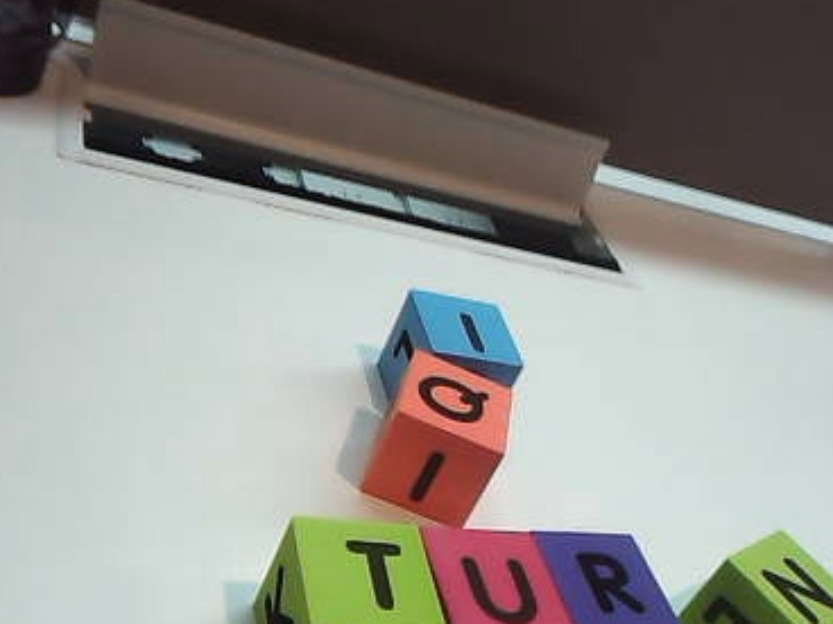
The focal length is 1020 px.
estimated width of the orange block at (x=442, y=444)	5.1 cm
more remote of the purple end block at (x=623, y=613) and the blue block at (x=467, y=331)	the blue block
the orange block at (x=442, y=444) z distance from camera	44.4 cm
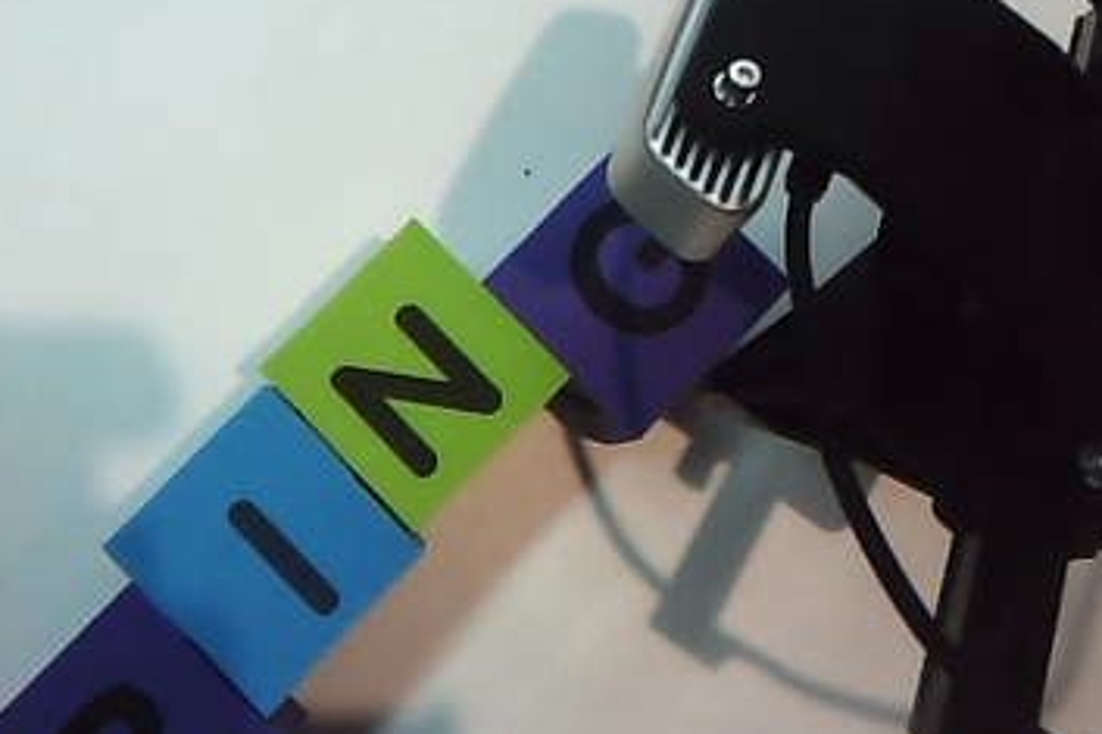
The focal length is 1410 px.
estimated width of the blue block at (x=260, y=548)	5.0 cm
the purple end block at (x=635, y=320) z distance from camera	31.5 cm
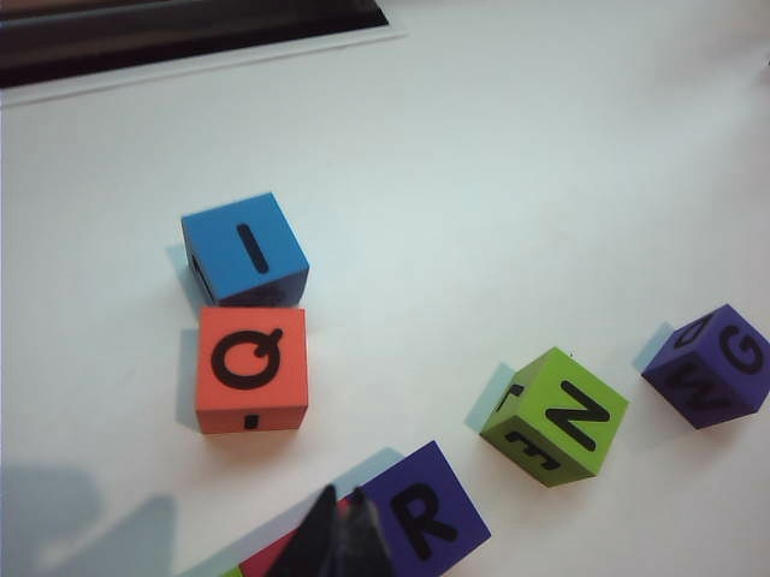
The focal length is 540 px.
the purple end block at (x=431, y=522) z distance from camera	25.0 cm
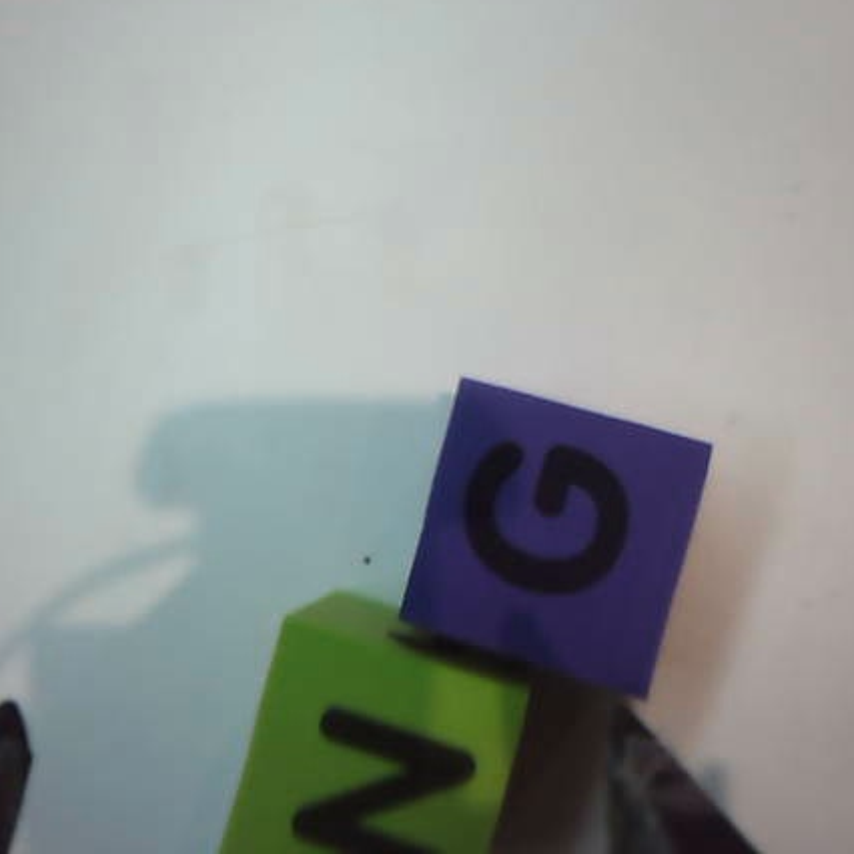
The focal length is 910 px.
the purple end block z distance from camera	17.5 cm
